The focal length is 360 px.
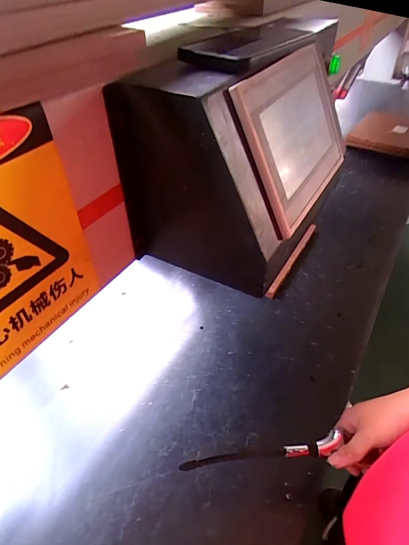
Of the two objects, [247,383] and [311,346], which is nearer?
[247,383]

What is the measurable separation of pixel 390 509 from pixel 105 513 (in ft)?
1.22

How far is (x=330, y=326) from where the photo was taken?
0.77m

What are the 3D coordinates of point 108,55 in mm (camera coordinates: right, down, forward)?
(-66, -149, 248)

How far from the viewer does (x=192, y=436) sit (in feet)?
1.91

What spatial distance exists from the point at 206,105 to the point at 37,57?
4.83 inches

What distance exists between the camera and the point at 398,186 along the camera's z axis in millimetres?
1312

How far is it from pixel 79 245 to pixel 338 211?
103.4 centimetres

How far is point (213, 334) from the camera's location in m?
0.74

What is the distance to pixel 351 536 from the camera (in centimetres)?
38.8

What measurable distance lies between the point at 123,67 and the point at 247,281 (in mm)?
221

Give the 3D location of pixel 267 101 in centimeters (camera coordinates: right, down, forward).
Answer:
(6.2, -16.6, 35.3)

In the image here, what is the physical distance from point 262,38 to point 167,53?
0.35 m

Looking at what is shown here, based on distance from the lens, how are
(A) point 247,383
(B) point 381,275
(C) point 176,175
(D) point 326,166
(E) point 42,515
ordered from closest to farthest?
(C) point 176,175 < (D) point 326,166 < (E) point 42,515 < (A) point 247,383 < (B) point 381,275

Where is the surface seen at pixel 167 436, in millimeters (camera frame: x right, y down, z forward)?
(-60, 263, 581)

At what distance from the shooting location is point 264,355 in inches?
27.74

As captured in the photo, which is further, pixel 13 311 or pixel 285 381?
pixel 285 381

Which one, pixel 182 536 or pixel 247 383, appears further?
pixel 247 383

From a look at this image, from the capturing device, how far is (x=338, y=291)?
2.813 ft

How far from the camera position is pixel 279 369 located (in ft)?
2.23

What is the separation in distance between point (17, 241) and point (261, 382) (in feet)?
1.65

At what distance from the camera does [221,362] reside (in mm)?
689

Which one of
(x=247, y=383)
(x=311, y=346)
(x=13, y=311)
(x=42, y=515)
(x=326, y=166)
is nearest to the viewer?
(x=13, y=311)
